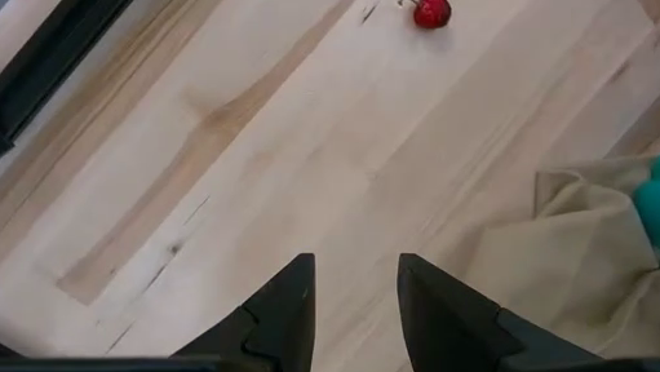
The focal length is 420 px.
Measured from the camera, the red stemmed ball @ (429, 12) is 268 millimeters away.
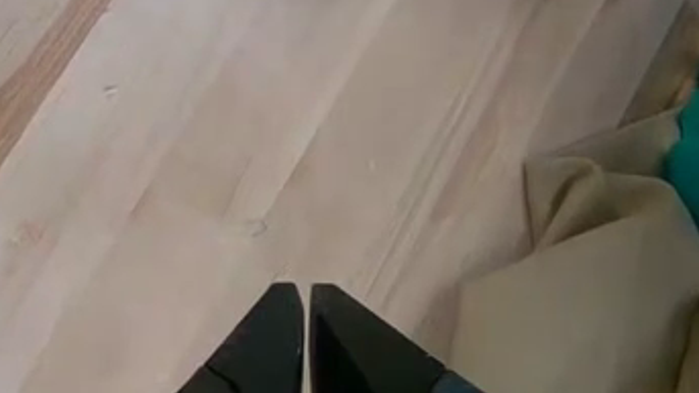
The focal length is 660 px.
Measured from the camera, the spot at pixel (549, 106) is 311 millimeters away.
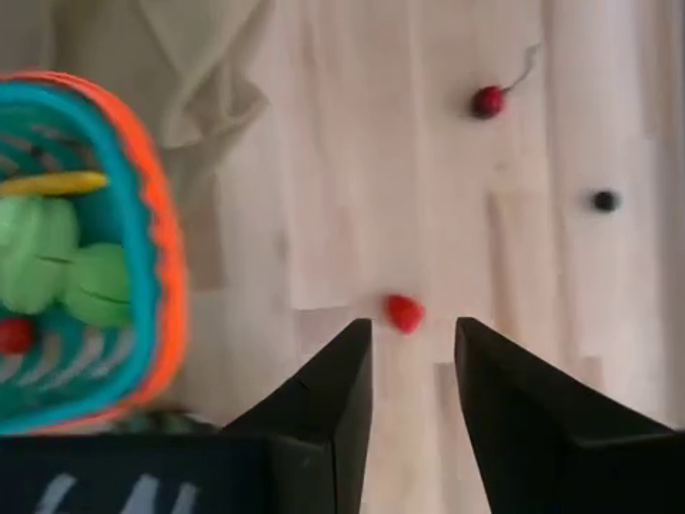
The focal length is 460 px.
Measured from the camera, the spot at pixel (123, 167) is 224 millimeters away.
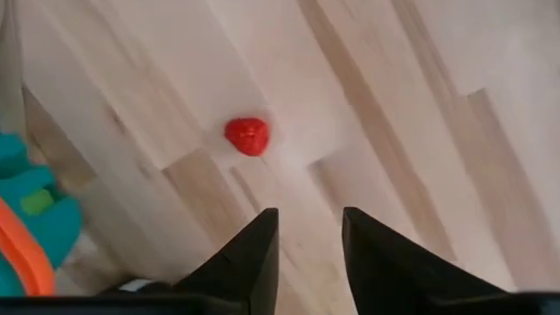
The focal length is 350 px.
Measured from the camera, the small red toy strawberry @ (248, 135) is 204 millimeters away.
